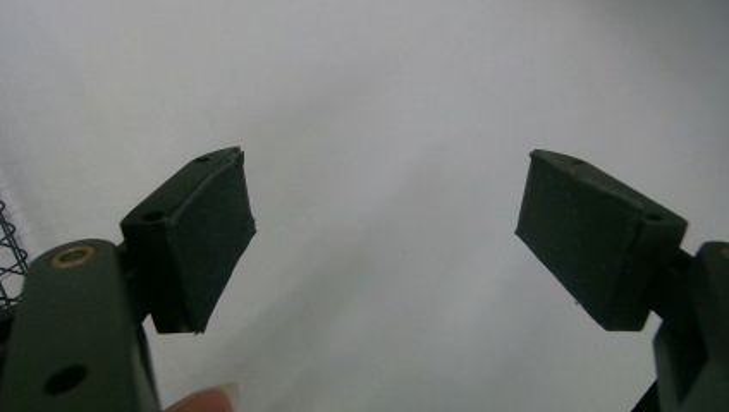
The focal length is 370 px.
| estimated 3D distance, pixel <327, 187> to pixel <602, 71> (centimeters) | 16.7 |
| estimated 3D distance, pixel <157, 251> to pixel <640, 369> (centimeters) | 17.2 |
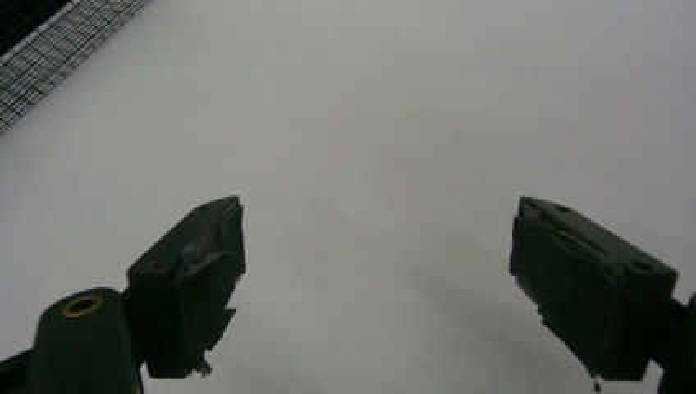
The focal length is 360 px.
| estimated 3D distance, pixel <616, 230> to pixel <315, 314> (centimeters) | 12.5 |
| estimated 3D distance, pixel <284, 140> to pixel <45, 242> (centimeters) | 16.9 |
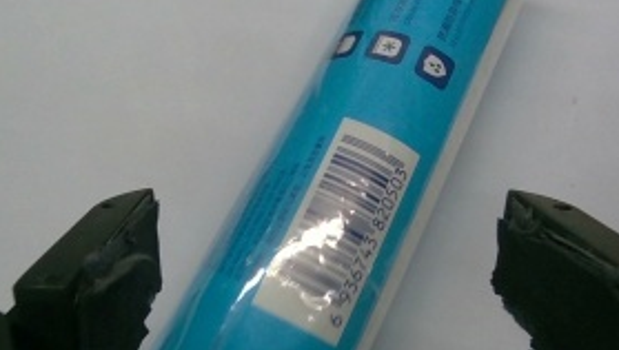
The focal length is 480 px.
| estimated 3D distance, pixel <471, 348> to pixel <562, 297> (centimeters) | 10.2 |
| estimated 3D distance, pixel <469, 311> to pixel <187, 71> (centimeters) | 16.4 |
